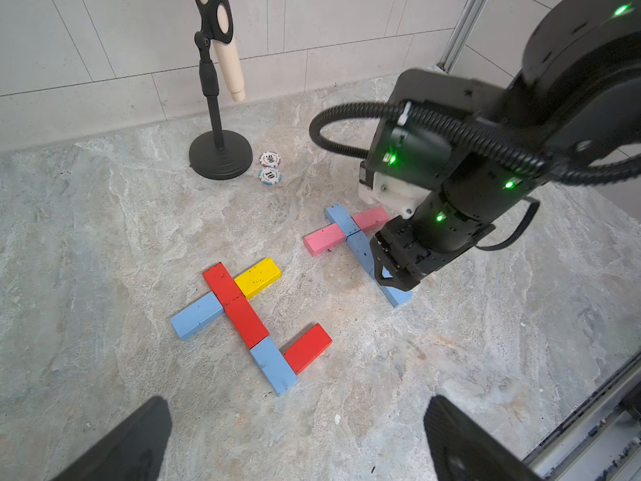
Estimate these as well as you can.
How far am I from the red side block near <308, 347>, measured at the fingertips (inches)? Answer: About 9.7 inches.
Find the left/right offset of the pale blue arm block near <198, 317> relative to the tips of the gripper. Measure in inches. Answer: Close to 4.9 inches left.
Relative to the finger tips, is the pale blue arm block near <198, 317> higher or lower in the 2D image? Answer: The pale blue arm block near <198, 317> is higher in the 2D image.
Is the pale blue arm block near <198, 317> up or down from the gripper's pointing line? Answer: Move down.
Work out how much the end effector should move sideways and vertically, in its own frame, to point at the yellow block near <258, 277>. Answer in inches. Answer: To center the yellow block near <258, 277> on the tool axis, the gripper moves 2.2 inches left and 4.4 inches down.
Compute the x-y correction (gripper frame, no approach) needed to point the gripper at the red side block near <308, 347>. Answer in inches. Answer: It's 0.5 inches right and 6.4 inches down in the gripper's frame.
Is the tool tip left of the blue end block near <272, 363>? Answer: no
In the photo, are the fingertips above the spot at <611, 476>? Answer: Yes.
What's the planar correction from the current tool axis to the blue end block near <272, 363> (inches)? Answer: The sideways and vertical offset from the gripper's axis to the blue end block near <272, 363> is 1.2 inches left and 6.6 inches down.
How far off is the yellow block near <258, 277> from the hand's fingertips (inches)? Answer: 11.2 inches in a straight line.
